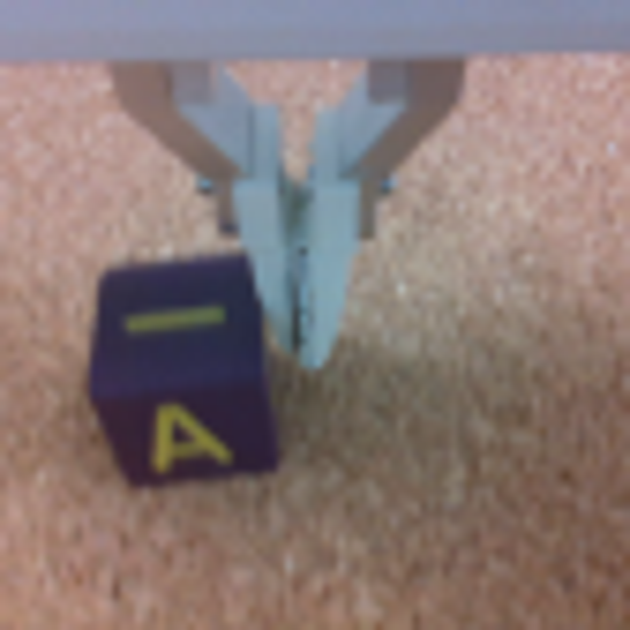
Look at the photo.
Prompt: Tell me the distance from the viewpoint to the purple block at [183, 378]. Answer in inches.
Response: Roughly 6.0 inches.

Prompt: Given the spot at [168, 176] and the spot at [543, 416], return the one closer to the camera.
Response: The spot at [543, 416].

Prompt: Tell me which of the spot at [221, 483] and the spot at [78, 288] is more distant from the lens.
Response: The spot at [78, 288].

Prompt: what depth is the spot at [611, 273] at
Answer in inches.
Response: Roughly 8.2 inches.

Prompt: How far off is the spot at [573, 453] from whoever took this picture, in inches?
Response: Roughly 6.9 inches.

